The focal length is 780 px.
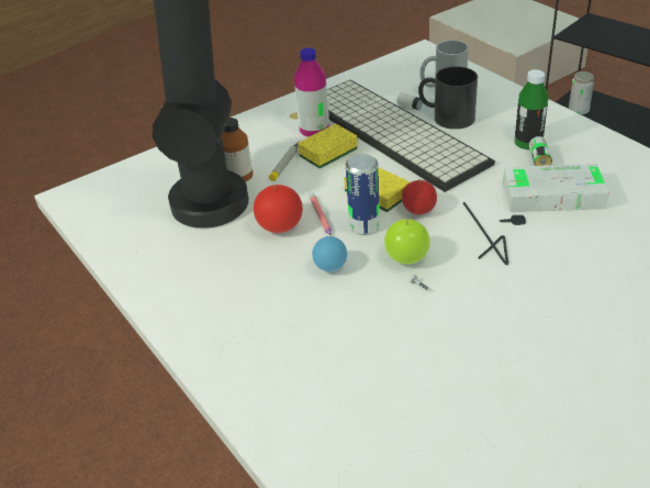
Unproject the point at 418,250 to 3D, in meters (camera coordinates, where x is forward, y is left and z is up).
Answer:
(1.224, -0.147, -0.009)

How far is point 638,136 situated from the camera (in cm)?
263.9

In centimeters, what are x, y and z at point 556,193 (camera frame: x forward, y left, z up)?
(132.3, -39.6, 8.6)

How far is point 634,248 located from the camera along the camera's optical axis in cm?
125.5

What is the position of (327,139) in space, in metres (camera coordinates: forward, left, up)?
(1.510, -0.005, 0.202)

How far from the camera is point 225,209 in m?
1.357

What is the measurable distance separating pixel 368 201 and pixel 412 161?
219mm

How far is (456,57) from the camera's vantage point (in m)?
1.597

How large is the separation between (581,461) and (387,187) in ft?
1.950

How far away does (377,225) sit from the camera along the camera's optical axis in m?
1.326

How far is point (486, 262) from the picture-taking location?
1255 mm

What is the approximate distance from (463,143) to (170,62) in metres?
0.591

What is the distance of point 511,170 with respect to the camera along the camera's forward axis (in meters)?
1.384

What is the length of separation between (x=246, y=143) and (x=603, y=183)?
0.638m

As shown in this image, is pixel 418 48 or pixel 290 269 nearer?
pixel 290 269

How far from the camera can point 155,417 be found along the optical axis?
2237 mm

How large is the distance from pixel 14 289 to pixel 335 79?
4.973ft

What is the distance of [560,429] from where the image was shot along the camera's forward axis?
99.9 cm

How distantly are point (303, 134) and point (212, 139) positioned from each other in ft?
1.165
